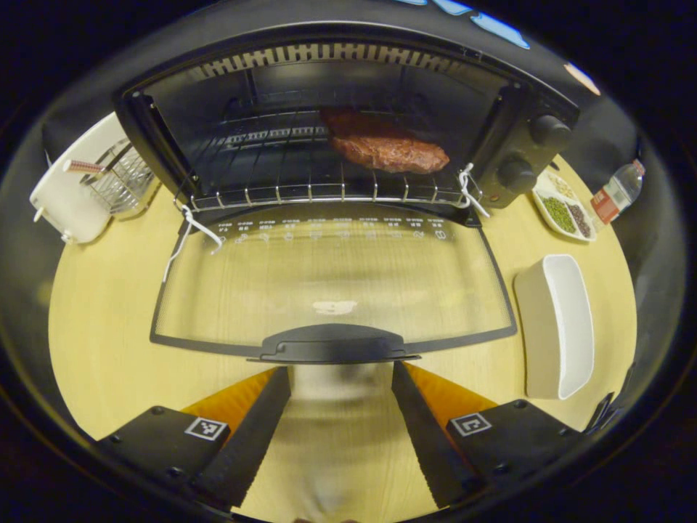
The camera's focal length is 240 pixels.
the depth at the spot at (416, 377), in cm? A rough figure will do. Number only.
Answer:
12
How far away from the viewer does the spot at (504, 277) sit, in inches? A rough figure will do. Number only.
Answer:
7
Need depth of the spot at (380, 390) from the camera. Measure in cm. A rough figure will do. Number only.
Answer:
14
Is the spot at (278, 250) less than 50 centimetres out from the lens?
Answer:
yep
